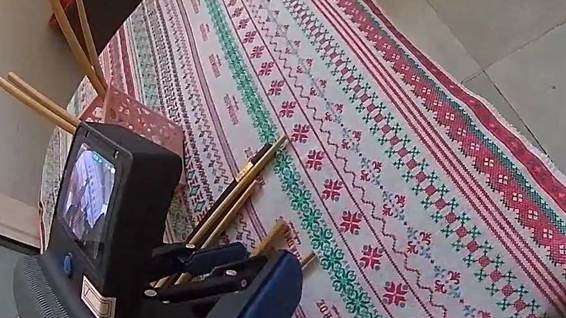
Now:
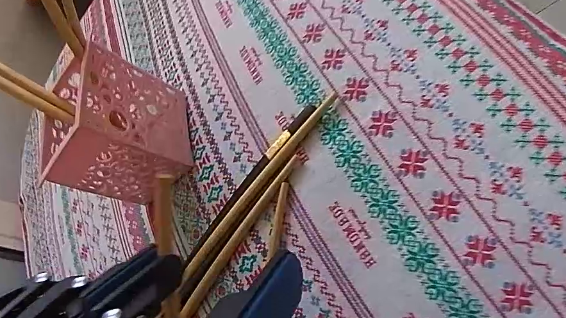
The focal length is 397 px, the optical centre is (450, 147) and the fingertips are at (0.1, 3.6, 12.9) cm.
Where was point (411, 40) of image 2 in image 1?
[340, 96]
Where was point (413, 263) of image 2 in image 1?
[326, 263]
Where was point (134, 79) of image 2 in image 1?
[143, 116]
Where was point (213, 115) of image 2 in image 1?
[202, 146]
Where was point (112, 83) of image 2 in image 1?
[126, 118]
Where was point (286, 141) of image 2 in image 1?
[250, 169]
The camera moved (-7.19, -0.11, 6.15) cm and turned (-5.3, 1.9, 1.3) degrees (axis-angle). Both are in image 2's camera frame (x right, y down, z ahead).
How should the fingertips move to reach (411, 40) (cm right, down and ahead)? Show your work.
Same point in image 1: (340, 96)
Lens distortion: small
With the camera's turn undone = (340, 96) rotated by (5.3, -1.9, -1.3) degrees = (322, 60)
Disparity in x = 322 − 411 = -89 px
Pixels from centre = 322 − 450 = -128 px
Depth = (focal length × move right − pixels from centre × move ahead) ÷ disparity = (397 × (-7.19) − (-128) × 6.15) ÷ (-89) = (-2854.43 − (-787.2)) ÷ (-89) = -2067.23 ÷ (-89) = 23.2 cm
Right of the camera ≈ -2.3 cm
Down from the camera ≈ -6.4 cm
From the fingertips = (right, down, depth) − fingertips = (-2.3, -6.4, 23.2) − (0.1, 3.6, 12.9) = (-2.4, -10.0, 10.3) cm
Would closing now pinch that exact spot? no
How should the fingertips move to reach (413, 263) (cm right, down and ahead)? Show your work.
Same point in image 1: (326, 263)
Lens distortion: too large to triangulate
Depth by eye ≈ 19.1 cm
Right of the camera ≈ -1.9 cm
Down from the camera ≈ 5.8 cm
From the fingertips = (right, down, depth) − fingertips = (-1.9, 5.8, 19.1) − (0.1, 3.6, 12.9) = (-2.0, 2.2, 6.2) cm
Would closing now pinch that exact spot? no
